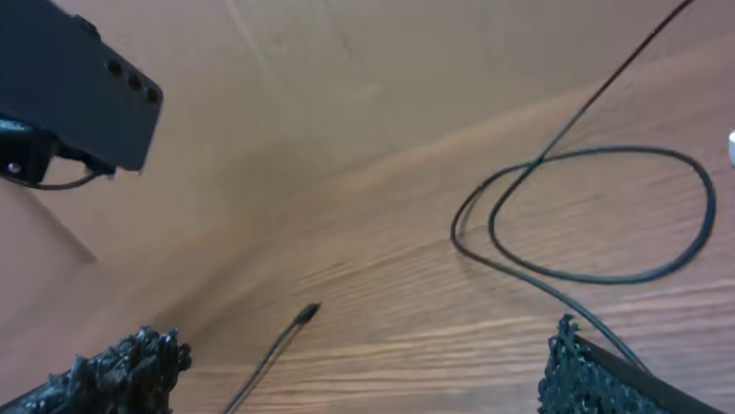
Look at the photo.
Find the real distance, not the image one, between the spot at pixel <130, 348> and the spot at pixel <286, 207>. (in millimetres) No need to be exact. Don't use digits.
five hundred ninety-seven millimetres
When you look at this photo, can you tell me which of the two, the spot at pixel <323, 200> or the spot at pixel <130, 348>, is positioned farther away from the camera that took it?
the spot at pixel <323, 200>
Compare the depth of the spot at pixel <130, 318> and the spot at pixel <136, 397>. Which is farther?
the spot at pixel <130, 318>
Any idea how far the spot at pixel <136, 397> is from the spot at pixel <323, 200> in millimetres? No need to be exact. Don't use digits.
five hundred forty-four millimetres
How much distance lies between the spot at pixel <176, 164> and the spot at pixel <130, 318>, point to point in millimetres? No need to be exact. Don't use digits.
three hundred millimetres
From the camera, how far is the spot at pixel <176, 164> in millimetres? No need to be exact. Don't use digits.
seven hundred fifty-one millimetres
